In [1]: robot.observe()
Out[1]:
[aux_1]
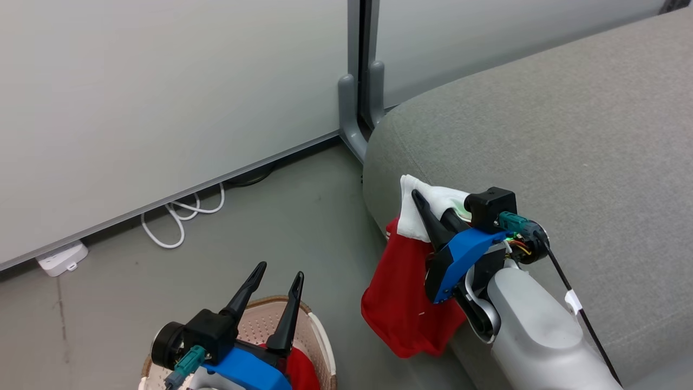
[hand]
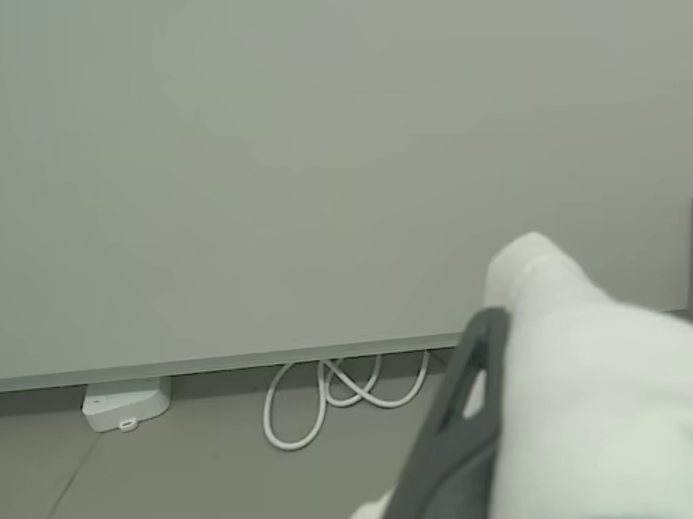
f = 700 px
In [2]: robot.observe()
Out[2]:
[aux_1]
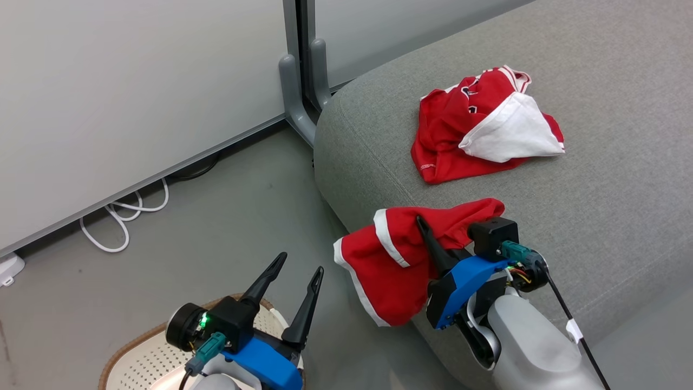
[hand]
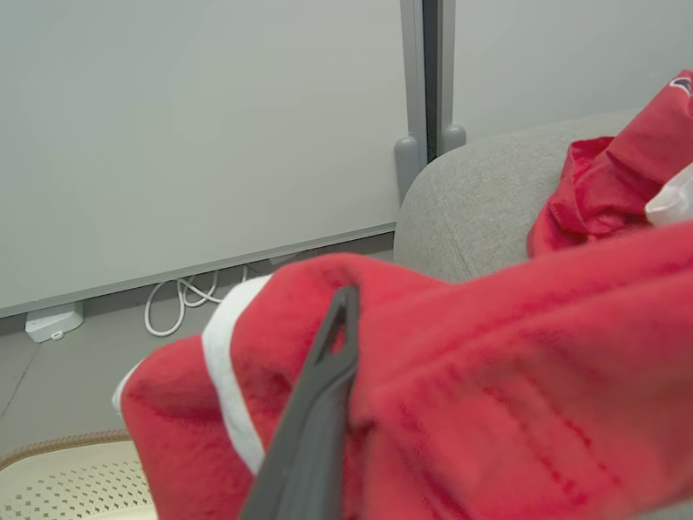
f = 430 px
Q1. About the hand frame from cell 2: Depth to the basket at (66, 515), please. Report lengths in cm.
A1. 50.5 centimeters

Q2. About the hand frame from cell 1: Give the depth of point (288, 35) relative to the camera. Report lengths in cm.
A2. 62.0 centimeters

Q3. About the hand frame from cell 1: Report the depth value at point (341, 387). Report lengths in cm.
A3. 87.1 centimeters

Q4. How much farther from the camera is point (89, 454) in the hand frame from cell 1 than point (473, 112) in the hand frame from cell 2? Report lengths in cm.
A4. 21.3 centimeters

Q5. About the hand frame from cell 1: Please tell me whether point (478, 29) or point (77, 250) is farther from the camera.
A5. point (77, 250)

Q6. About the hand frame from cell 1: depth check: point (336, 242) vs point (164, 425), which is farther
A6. point (164, 425)

